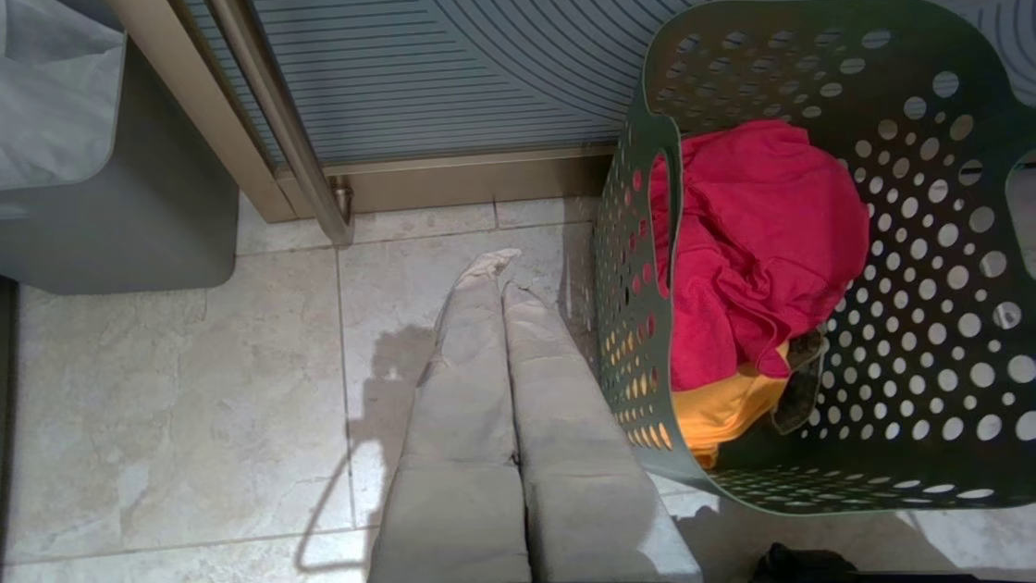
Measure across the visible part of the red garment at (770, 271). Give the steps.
True span ≈ 24.4 cm
Edges: (767, 375), (775, 121)
Span in pixels = √((775 - 767)² + (375 - 121)²) = 254 px
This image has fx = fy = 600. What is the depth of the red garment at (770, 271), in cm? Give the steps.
Depth = focal length × true span / span in pixels = 600 × 24.4 / 254 = 57.6 cm
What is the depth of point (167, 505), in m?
0.682
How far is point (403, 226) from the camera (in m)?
0.765
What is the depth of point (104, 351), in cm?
72.4
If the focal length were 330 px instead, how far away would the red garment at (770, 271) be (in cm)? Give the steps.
Depth = focal length × true span / span in pixels = 330 × 24.4 / 254 = 31.7 cm
